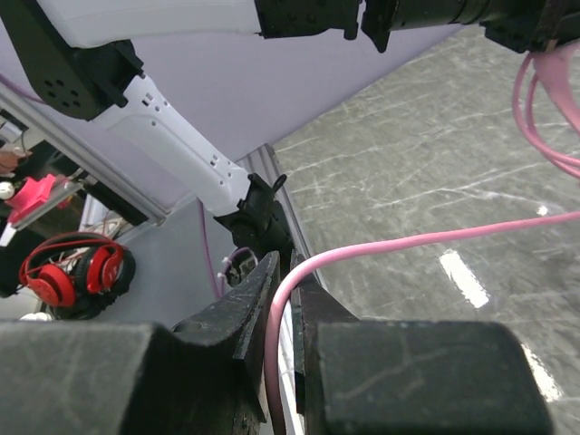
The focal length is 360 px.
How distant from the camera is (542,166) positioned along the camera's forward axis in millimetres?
478

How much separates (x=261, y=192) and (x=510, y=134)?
383 millimetres

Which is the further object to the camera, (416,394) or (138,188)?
(138,188)

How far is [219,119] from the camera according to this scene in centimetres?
74.8

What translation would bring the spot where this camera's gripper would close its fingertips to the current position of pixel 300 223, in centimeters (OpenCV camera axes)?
(1.2, -0.5, 47.8)

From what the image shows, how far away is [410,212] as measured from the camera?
20.98 inches

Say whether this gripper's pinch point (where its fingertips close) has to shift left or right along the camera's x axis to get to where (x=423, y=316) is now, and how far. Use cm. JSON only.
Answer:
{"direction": "right", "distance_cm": 16.2}

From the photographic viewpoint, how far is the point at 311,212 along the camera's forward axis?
63.0 centimetres

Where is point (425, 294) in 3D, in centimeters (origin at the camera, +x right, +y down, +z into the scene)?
(16.4, 10.1, 45.1)

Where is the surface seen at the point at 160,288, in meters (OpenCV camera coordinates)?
(-0.265, 0.143, 0.694)

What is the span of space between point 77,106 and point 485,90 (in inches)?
23.90

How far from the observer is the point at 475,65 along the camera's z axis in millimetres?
650

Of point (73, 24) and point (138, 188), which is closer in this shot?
point (73, 24)

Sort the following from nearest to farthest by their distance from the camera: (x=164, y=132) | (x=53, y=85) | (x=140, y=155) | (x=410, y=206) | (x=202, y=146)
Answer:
(x=53, y=85), (x=164, y=132), (x=202, y=146), (x=410, y=206), (x=140, y=155)

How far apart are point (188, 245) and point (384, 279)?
0.422 m

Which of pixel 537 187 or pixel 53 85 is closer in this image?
pixel 53 85

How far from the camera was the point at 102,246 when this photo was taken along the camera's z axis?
0.718 m

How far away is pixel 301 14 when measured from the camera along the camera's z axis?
0.246m

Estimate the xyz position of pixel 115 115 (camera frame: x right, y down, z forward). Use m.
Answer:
(-0.189, -0.104, 0.370)

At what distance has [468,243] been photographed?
464mm

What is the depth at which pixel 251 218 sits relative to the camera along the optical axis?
49.6cm

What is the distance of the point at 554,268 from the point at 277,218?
41.2cm

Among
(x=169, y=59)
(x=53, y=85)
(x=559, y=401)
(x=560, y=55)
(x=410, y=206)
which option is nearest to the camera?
(x=559, y=401)

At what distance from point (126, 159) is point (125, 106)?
41.4 cm

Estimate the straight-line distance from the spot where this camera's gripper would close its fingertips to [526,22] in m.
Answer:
0.261

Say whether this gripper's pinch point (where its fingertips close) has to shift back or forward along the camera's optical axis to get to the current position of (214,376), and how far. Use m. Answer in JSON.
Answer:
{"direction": "back", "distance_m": 0.096}

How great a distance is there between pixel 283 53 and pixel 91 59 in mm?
432
